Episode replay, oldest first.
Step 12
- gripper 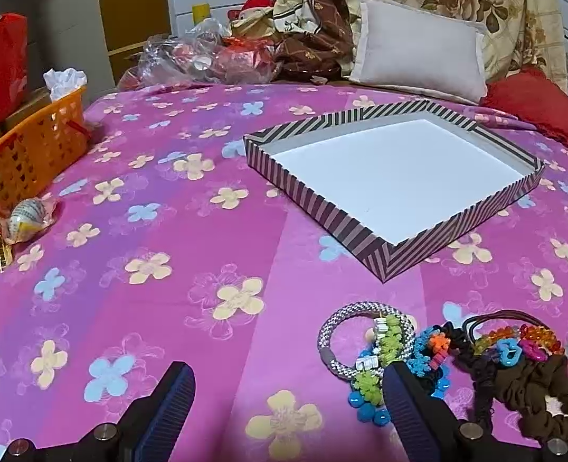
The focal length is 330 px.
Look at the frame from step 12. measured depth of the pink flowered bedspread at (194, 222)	11.7 inches
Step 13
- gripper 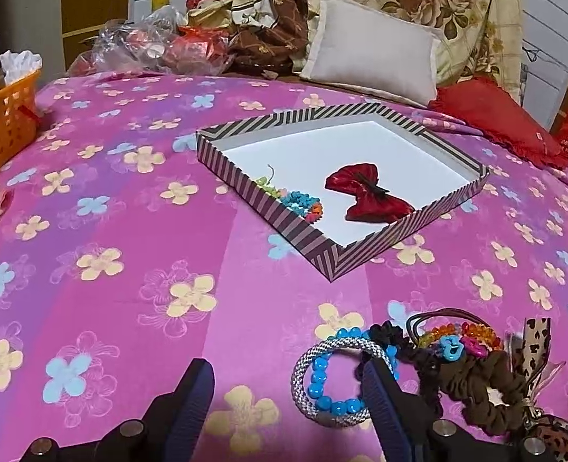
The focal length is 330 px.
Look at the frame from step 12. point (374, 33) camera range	32.6 inches
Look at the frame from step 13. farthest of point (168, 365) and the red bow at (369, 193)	the red bow at (369, 193)
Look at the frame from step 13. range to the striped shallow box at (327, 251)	9.2 inches
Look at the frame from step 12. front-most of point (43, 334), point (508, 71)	point (43, 334)
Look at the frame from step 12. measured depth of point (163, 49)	31.0 inches
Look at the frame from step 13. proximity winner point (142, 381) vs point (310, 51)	point (142, 381)
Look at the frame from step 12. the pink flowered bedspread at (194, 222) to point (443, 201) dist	9.8 inches
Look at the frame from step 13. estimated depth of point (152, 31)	30.9 inches
